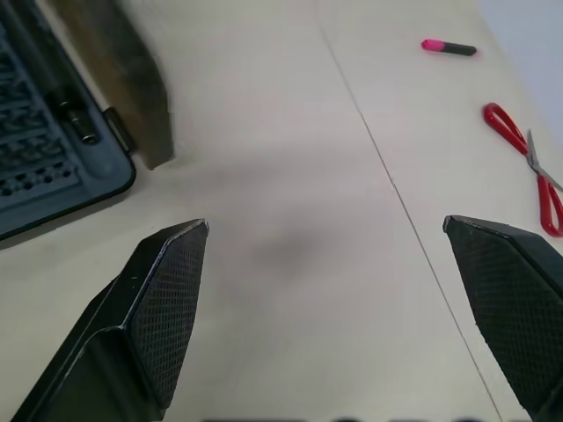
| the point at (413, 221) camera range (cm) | 28.1 |
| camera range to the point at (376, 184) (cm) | 27.8 |
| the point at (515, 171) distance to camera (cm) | 41.7 |
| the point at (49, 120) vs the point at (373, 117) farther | point at (373, 117) |
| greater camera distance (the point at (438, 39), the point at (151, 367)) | point at (438, 39) |
